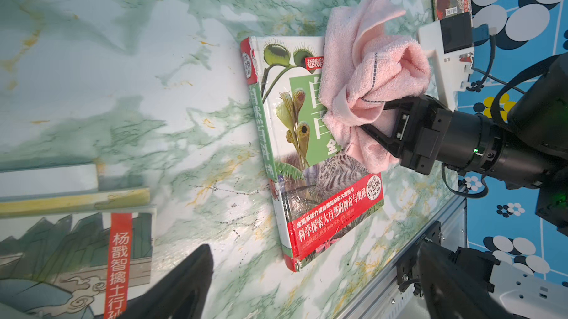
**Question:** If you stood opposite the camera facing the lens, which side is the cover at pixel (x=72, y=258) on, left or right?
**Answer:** right

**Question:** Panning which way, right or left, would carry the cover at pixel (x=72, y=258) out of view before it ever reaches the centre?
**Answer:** right

